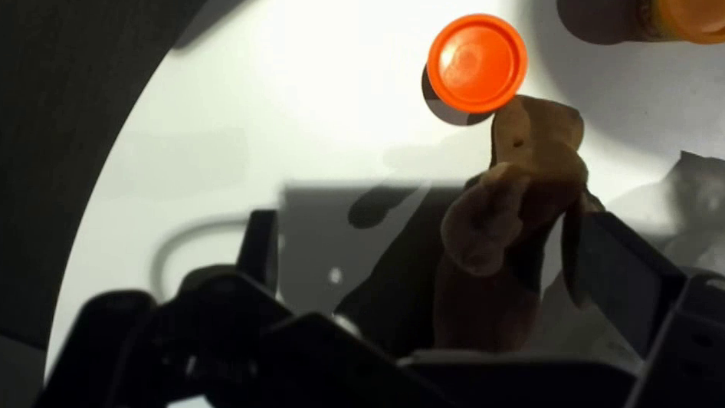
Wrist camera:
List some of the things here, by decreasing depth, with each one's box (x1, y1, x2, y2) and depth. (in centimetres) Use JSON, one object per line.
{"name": "orange lid container", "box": [427, 15, 527, 114], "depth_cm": 29.6}
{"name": "brown clay figure", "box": [433, 96, 601, 352], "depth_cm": 27.3}

